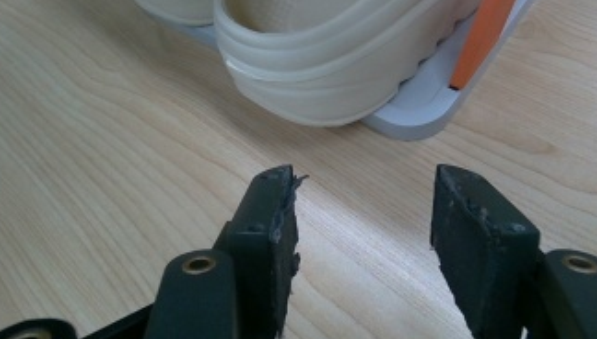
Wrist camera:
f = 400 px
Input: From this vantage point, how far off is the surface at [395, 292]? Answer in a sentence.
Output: The distance between the lens and the surface at [395, 292] is 161 mm.
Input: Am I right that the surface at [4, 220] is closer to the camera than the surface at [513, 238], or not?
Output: No
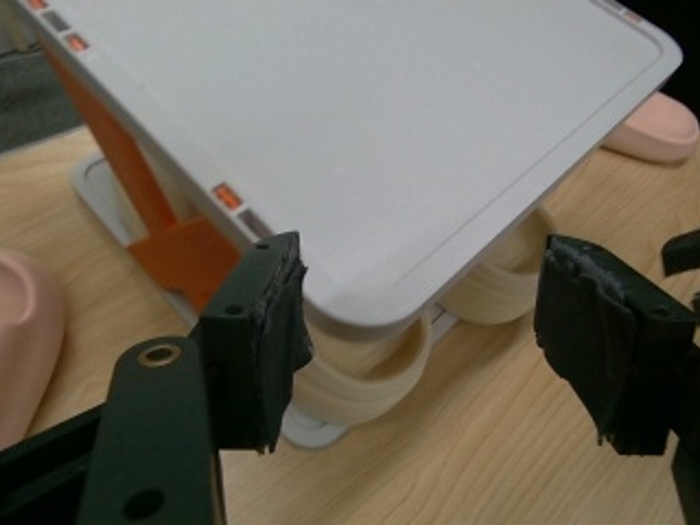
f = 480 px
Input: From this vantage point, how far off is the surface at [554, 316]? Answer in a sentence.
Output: The distance between the lens and the surface at [554, 316] is 94 mm.
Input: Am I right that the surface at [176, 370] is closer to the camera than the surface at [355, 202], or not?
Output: Yes
